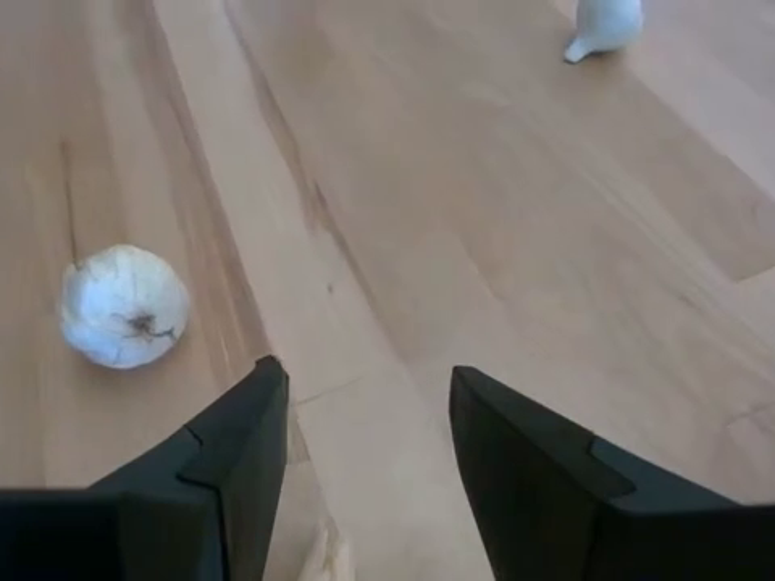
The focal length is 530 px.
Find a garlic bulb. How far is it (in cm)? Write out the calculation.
Location: (123, 307)
Endpoints: (60, 307), (188, 307)
Span in the image = 188 - 60 = 128 px
True span ≈ 4.5 cm
Distance from the camera = focal length × true span / span in the image = 530 × 4.5 / 128 = 18.6 cm
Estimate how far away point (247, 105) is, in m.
0.295
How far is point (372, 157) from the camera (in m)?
0.266
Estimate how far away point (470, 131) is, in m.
0.271
